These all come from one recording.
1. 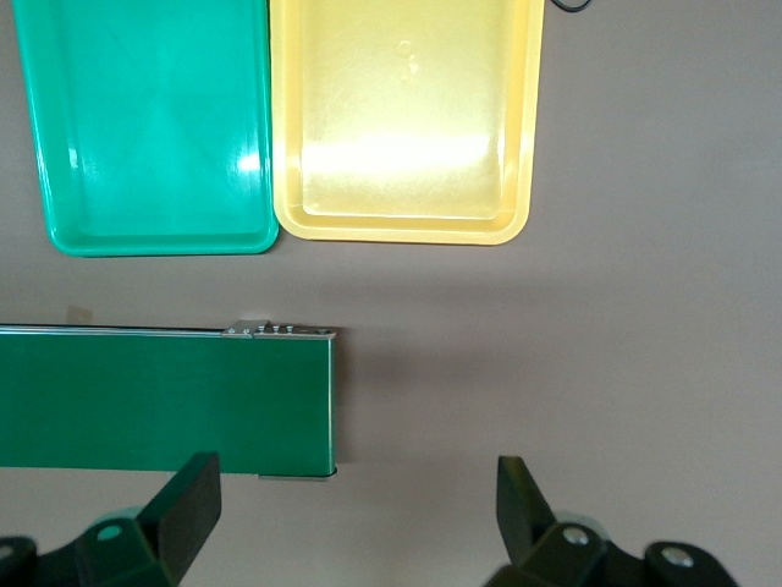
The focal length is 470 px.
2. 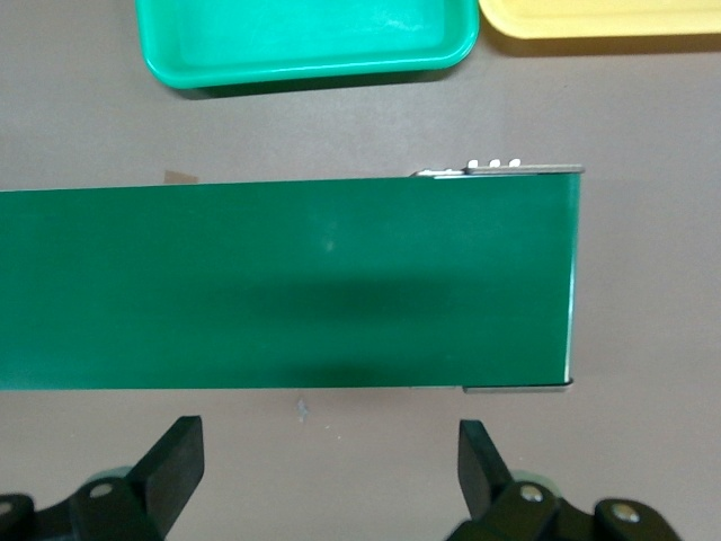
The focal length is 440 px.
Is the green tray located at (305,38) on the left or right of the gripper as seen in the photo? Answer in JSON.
{"estimate": "left"}
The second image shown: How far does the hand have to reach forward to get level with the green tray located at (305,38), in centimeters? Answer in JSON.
{"estimate_cm": 21}
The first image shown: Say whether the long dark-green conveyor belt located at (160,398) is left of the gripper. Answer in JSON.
{"estimate": true}
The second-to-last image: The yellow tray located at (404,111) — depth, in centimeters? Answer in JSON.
{"estimate_cm": 50}
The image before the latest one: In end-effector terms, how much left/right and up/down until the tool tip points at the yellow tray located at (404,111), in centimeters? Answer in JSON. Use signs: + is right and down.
{"right_cm": 2, "down_cm": -21}
